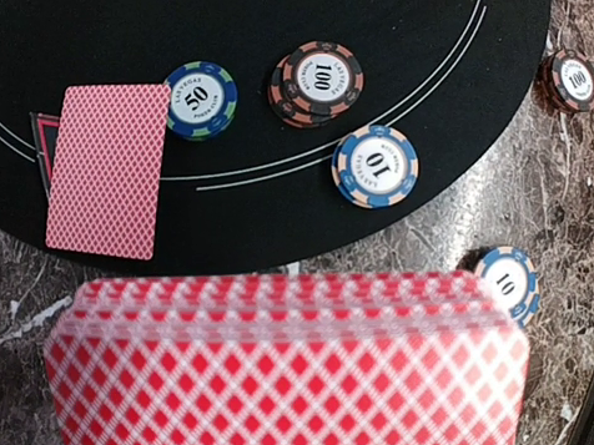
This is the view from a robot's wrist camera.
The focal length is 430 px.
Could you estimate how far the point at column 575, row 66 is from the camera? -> The camera is 211 millimeters from the point at column 575, row 66.
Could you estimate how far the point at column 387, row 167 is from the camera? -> The camera is 203 millimeters from the point at column 387, row 167.
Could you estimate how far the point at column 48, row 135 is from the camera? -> The camera is 208 millimeters from the point at column 48, row 135.
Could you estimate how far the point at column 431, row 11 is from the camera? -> The camera is 221 millimeters from the point at column 431, row 11.
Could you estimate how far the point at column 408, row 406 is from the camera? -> The camera is 48 millimeters from the point at column 408, row 406.
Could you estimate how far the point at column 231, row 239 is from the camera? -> The camera is 213 millimeters from the point at column 231, row 239.
